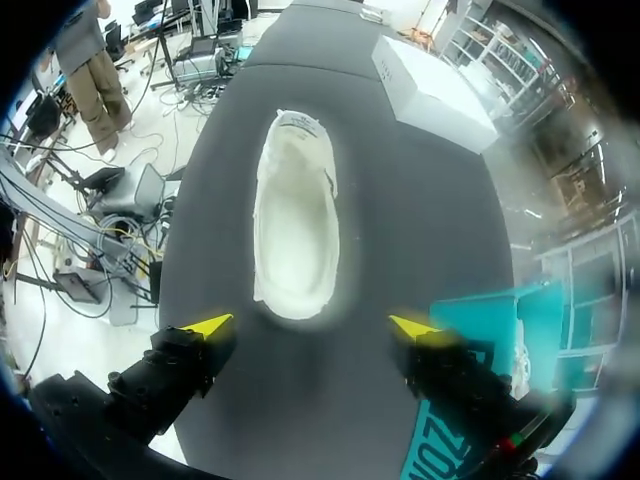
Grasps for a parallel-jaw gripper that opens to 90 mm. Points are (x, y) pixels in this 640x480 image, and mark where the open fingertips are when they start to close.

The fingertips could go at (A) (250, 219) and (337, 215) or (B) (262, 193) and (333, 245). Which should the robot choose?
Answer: A

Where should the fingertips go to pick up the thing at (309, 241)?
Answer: [[250, 217], [339, 218]]

